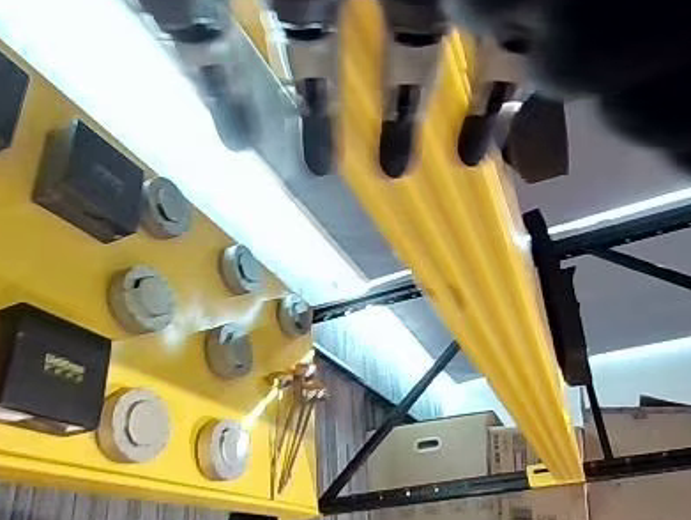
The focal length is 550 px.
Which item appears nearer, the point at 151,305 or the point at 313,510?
the point at 151,305

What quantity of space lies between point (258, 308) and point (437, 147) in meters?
0.781

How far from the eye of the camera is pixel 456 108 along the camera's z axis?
0.160 metres

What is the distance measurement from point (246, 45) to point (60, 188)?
1.778ft

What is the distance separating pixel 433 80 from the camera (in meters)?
0.123

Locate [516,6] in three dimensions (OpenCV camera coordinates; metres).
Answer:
(0.019, -0.028, 0.065)

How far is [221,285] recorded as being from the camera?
0.866 meters

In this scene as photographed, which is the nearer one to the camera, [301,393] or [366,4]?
[366,4]

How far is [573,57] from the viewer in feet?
0.222

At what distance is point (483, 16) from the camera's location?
0.068m

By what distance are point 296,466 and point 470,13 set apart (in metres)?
0.912

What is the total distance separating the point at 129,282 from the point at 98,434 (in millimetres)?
183

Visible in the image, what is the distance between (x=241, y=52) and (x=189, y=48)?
2.0 centimetres

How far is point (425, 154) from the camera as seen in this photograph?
18.4 cm

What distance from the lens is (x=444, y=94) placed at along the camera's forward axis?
0.155 meters

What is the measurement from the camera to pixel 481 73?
0.391 ft

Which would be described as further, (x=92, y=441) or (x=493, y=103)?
(x=92, y=441)

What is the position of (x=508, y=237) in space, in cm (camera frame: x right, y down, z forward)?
(6.7, -0.9, 23.1)

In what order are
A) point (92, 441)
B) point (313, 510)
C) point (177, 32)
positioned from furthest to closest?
point (313, 510) > point (92, 441) > point (177, 32)

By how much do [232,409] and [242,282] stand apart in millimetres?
206

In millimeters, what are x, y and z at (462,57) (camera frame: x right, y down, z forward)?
(31, -52, 152)

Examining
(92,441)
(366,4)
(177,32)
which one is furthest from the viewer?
(92,441)

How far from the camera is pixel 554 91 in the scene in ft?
0.241
